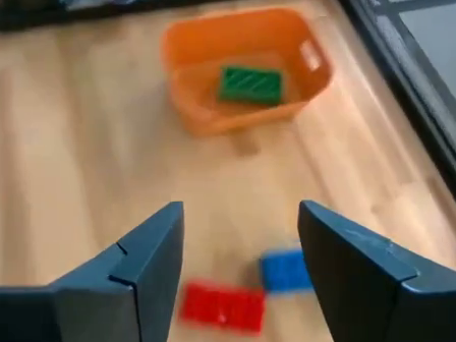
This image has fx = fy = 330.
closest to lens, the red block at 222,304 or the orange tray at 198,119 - the red block
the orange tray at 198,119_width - 10.9cm
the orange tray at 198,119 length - 15.6cm
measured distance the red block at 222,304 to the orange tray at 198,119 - 15.9cm
